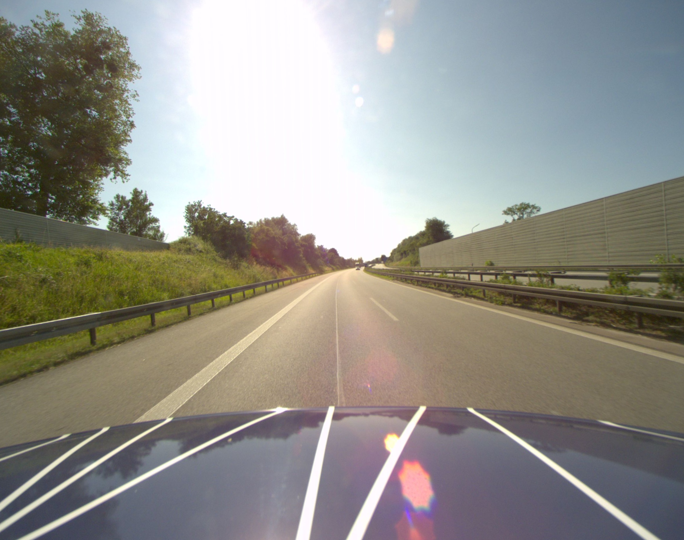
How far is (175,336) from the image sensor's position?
6794 mm

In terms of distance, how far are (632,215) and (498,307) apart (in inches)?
795

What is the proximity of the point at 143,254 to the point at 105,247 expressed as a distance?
2300mm

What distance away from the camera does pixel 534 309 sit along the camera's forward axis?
29.5ft

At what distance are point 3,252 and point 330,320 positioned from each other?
41.9ft

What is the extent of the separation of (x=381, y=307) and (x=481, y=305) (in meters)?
4.04

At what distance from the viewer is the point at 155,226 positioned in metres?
47.5

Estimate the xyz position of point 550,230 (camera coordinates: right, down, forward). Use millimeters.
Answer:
(21848, -4142, 29370)

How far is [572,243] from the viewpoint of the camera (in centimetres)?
2684

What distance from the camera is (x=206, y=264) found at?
76.5ft

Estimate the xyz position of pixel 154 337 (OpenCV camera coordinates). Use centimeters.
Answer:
(-494, 177, 685)

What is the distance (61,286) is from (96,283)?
1723 millimetres

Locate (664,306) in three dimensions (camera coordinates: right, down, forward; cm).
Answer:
(636, 72, 560)

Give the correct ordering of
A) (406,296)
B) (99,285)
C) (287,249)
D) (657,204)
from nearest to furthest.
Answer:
1. (99,285)
2. (406,296)
3. (657,204)
4. (287,249)

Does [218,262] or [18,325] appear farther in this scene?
[218,262]

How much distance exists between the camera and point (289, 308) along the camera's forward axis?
37.5 feet

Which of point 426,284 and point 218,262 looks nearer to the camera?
point 426,284

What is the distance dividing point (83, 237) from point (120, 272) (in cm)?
540

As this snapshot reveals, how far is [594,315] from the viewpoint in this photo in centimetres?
706

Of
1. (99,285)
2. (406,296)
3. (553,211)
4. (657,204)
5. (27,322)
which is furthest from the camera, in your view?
(553,211)

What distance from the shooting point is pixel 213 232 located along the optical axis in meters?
31.8

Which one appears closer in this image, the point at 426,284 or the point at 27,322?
the point at 27,322

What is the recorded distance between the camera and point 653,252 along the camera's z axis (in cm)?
2010
